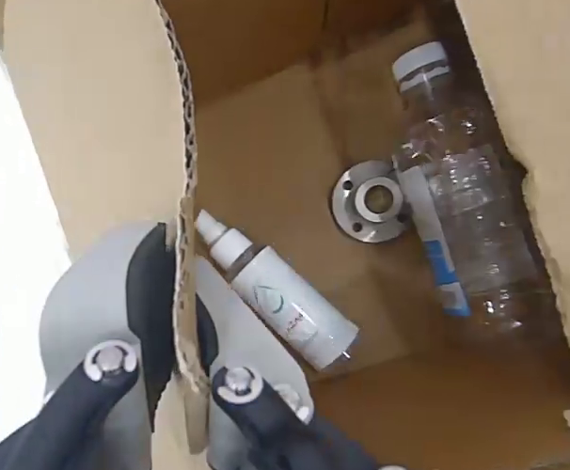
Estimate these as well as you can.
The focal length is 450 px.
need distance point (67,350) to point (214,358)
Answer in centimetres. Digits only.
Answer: 3.3
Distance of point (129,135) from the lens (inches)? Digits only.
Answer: 5.2
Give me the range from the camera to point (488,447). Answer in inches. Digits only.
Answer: 7.6
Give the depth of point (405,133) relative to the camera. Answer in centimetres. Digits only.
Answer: 33.0
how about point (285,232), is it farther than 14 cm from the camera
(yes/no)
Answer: yes
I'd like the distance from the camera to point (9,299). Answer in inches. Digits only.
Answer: 14.2
